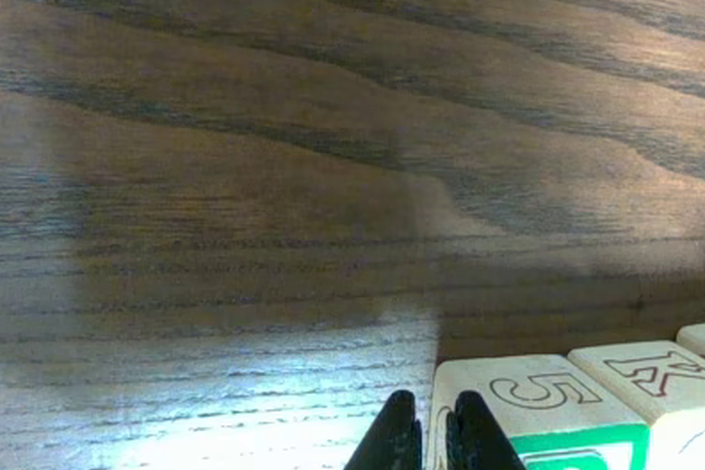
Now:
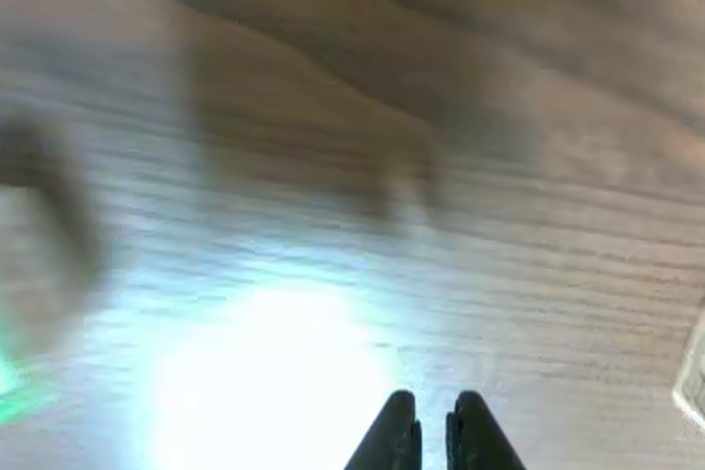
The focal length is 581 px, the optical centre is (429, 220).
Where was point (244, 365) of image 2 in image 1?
out of view
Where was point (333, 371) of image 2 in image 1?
out of view
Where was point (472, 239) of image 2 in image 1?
[75, 342]
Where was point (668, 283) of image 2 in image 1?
[373, 343]
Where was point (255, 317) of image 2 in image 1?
out of view
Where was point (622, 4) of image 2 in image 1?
[190, 23]
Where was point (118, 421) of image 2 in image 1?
out of view
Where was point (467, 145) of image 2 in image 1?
[25, 228]
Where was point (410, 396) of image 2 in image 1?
on the gripper
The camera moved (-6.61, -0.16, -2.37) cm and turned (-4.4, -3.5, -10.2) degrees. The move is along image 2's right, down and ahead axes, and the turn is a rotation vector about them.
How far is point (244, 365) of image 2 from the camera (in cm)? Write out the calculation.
In image 1: out of view, so can't triangulate
Depth by eye ≈ 12.4 cm
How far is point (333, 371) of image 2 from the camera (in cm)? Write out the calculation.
In image 1: out of view, so can't triangulate
Depth by eye ≈ 12.9 cm
